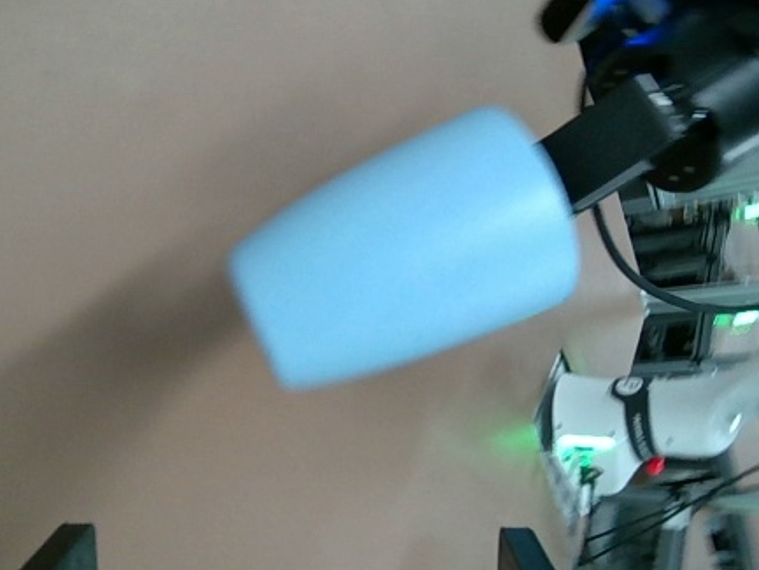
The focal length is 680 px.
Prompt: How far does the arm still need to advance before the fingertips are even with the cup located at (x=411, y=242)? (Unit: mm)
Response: 90

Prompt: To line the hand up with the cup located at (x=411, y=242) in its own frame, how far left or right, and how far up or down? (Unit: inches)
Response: right by 1.4 and up by 2.7

